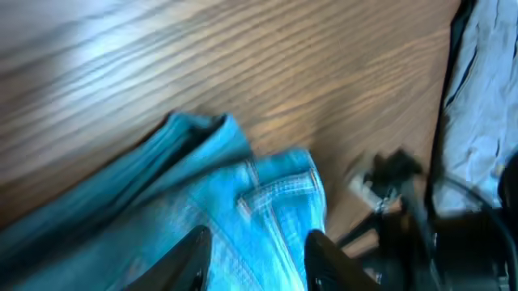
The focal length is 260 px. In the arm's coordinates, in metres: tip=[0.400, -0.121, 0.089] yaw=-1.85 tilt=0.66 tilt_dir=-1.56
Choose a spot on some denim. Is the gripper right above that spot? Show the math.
Denim: at (191, 181)
Spot straight below the gripper: (174, 168)
Offset right in the picture ≈ 0.008 m
Offset up in the picture ≈ -0.009 m
Picture right, in the arm's axes = (cos(yaw), sin(yaw)) = (cos(-1.85), sin(-1.85)) = (-0.276, -0.961)
Picture up, in the arm's axes = (-sin(yaw), cos(yaw)) = (0.961, -0.276)
Move = offset right × picture right + offset up × picture up = 0.008 × (-0.276, -0.961) + (-0.009) × (0.961, -0.276) = (-0.011, -0.005) m
Goal = tip + move = (0.400, -0.121) + (-0.011, -0.005) = (0.389, -0.126) m
Distance to move = √((-0.011)² + (-0.005)²) = 0.012 m
Lined up (within 0.02 m)? 0.012 < 0.02, so yes
